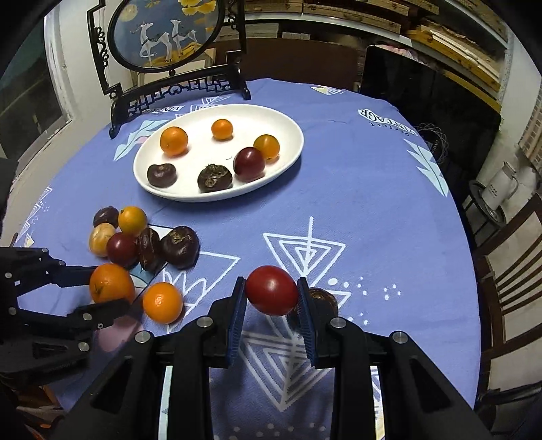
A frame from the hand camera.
distance from the red tomato at x=272, y=290 to pixel x=142, y=325 is roughly 14.6cm
The distance separating pixel x=340, y=279 and pixel x=99, y=161 is roughly 50.2cm.
Checking the red tomato at x=272, y=290 against pixel x=207, y=357, the farther from the camera turns out to be the red tomato at x=272, y=290.
Comparing pixel x=142, y=325 and pixel x=292, y=204, the more distant object is pixel x=292, y=204.
The estimated depth of pixel x=340, y=279 from the camera is 18.8cm.
Pixel x=99, y=161 appears at a camera distance of 32.1cm.
Relative to the camera, pixel x=421, y=103 sits at a depth of 74.7cm.
